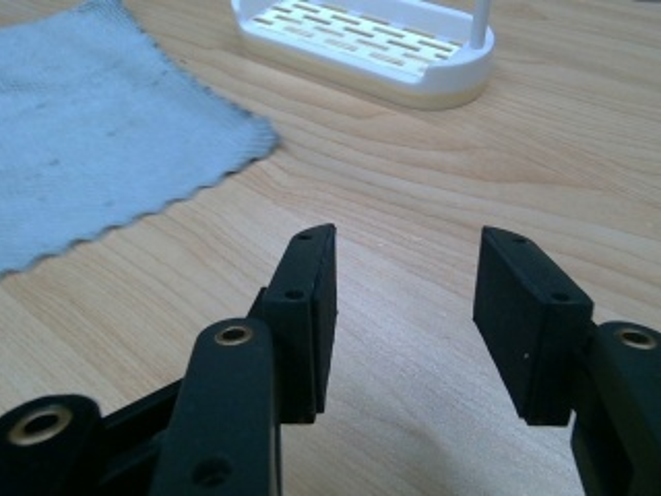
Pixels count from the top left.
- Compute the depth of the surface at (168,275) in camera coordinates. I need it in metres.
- Around 0.178 meters
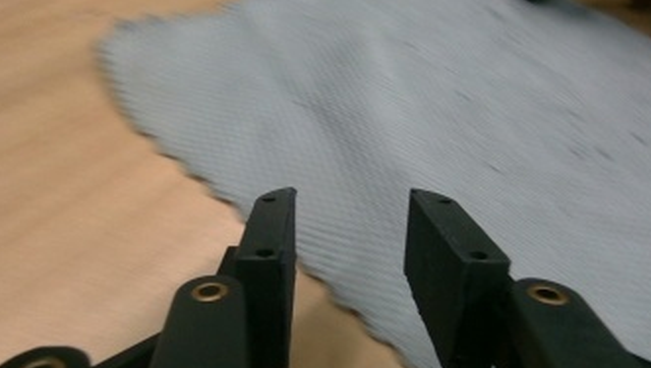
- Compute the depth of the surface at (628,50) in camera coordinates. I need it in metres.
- Around 0.245 meters
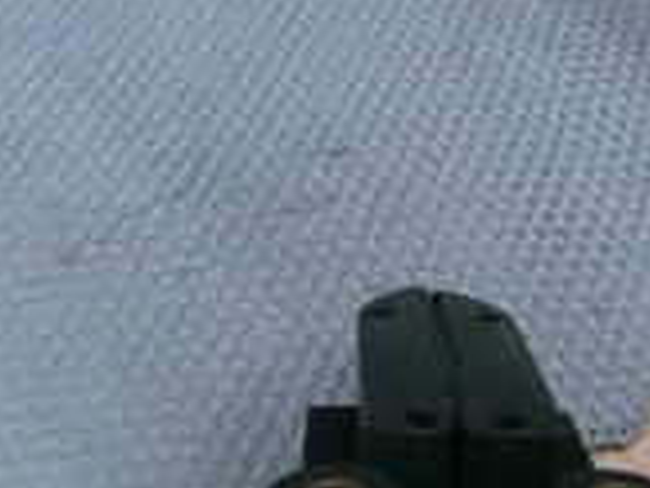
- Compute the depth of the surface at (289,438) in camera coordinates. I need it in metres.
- Around 0.095 meters
